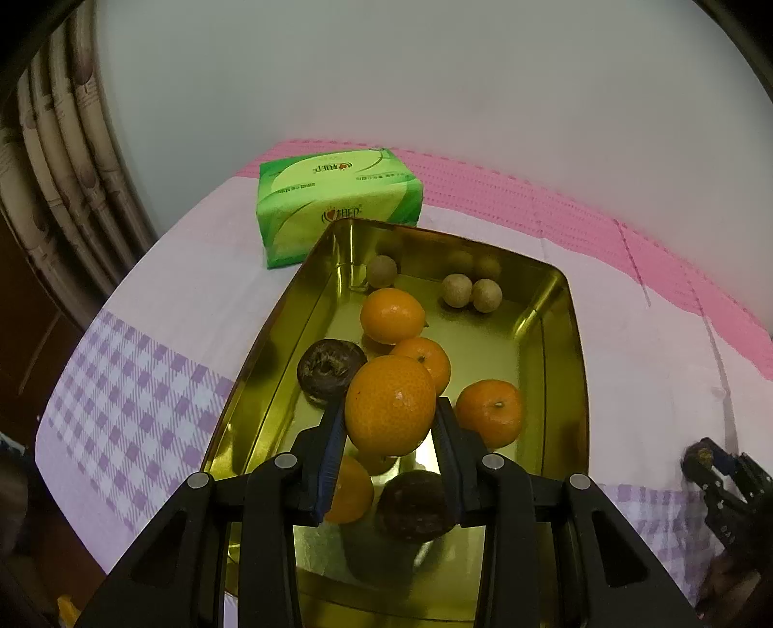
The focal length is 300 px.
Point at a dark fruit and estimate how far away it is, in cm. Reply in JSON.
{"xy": [328, 365], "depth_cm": 16.2}
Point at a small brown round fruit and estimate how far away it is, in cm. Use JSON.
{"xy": [487, 293], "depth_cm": 20.8}
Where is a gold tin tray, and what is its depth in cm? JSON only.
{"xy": [358, 578], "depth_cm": 11.7}
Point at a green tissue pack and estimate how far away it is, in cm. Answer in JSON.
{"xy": [304, 192], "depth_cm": 20.2}
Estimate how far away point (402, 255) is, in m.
0.223
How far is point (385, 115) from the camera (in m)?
0.362
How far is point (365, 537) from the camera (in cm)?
13.2
